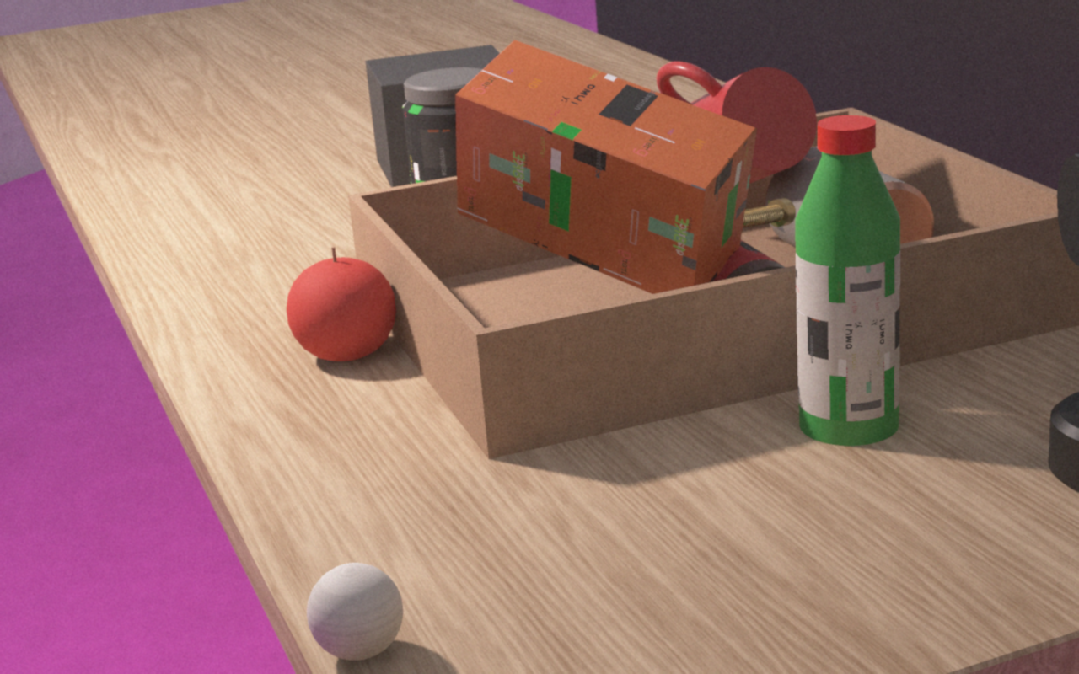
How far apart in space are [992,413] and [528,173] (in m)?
0.30

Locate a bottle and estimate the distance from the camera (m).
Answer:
(848, 291), 0.855 m

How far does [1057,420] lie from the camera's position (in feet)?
2.70

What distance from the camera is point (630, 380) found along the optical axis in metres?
0.92

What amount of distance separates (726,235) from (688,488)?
0.20 metres

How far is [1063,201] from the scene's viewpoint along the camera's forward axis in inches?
31.38

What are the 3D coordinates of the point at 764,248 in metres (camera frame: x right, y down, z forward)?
(0.164, -0.064, 1.187)

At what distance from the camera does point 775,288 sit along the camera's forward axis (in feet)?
3.06

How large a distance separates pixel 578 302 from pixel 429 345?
0.16 m

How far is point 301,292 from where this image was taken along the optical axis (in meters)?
1.03

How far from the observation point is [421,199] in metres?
1.16

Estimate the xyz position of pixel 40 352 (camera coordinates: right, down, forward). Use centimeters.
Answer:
(-87.4, 2.7, 285.1)

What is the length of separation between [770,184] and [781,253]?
0.05m

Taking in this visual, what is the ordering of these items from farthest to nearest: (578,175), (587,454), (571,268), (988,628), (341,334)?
(571,268)
(341,334)
(578,175)
(587,454)
(988,628)

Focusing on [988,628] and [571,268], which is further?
[571,268]

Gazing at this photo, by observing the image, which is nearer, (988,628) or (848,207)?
(988,628)

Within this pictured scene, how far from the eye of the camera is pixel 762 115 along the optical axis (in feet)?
3.64

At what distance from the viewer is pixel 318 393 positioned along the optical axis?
101.3 cm

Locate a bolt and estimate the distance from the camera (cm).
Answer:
(771, 214), 108.9 cm
